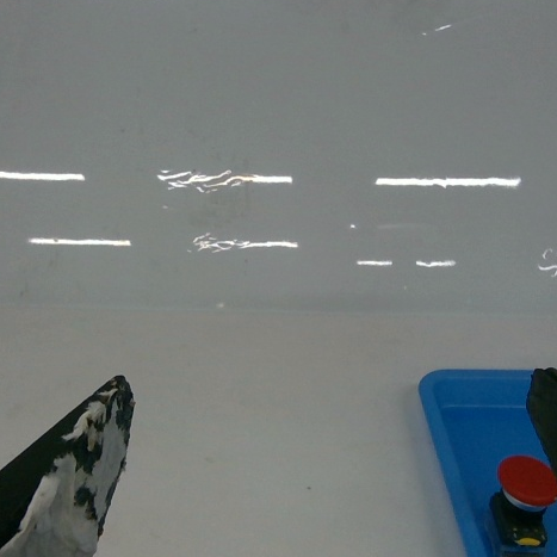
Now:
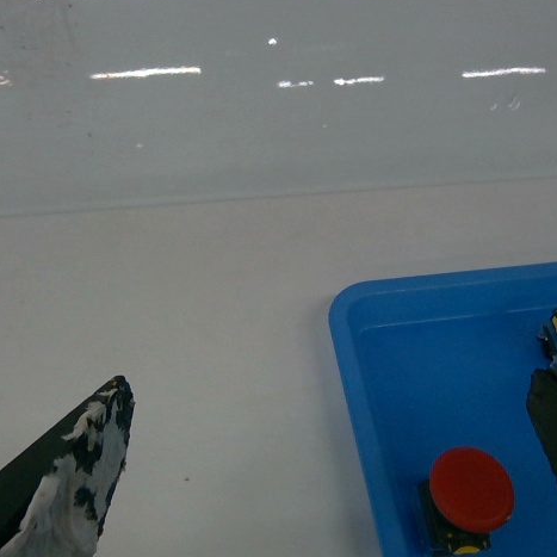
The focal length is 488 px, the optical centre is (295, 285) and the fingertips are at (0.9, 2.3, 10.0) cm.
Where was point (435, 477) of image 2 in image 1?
[502, 471]
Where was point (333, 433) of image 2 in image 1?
[422, 472]
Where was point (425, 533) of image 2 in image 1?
[496, 537]
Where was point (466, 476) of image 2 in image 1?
[524, 472]
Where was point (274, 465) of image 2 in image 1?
[376, 489]
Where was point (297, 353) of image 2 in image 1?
[393, 416]
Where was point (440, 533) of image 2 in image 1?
[508, 529]
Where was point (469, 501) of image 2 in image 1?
[527, 487]
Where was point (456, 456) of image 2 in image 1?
[514, 460]
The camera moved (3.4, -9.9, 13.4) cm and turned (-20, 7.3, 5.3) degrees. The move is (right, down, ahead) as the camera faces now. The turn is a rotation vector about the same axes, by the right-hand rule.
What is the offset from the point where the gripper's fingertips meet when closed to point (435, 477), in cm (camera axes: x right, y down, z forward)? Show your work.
Match in image 1: (502, 471)
Lens distortion: small
Without the rotation = (502, 471) rotated by (20, -7.3, -5.3) degrees = (429, 274)
Disparity in y = 274 − 477 = -203 px
Pixels from centre = 274 − 285 = -11 px
Depth = (focal length × move down − pixels from centre × move ahead) / disparity = (488 × (-9.9) − (-11) × 13.4) / (-203) = (-4831.2 − (-147.4)) / (-203) = -4683.8 / (-203) = 23.1 cm
Right of the camera = (x − centre x) × depth / focal length = (435 − 295) × 23.1 / 488 = 6.6 cm
Down from the camera = (y − centre y) × depth / focal length = (477 − 285) × 23.1 / 488 = 9.1 cm
Offset = (right, down, depth) − fingertips = (6.6, 9.1, 23.1) − (0.9, 2.3, 10.0) = (5.7, 6.8, 13.1) cm
Between the fingers? no
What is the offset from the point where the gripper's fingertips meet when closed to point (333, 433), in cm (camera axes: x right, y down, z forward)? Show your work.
Match in image 1: (422, 472)
Lens distortion: small
Without the rotation = (422, 472) rotated by (20, -7.3, -5.3) degrees = (359, 283)
Disparity in y = 283 − 433 = -150 px
Pixels from centre = 283 − 285 = -2 px
Depth = (focal length × move down − pixels from centre × move ahead) / disparity = (488 × (-9.9) − (-2) × 13.4) / (-150) = (-4831.2 − (-26.8)) / (-150) = -4804.4 / (-150) = 32.0 cm
Right of the camera = (x − centre x) × depth / focal length = (333 − 295) × 32.0 / 488 = 2.5 cm
Down from the camera = (y − centre y) × depth / focal length = (433 − 285) × 32.0 / 488 = 9.7 cm
Offset = (right, down, depth) − fingertips = (2.5, 9.7, 32.0) − (0.9, 2.3, 10.0) = (1.6, 7.4, 22.0) cm
Between the fingers? no
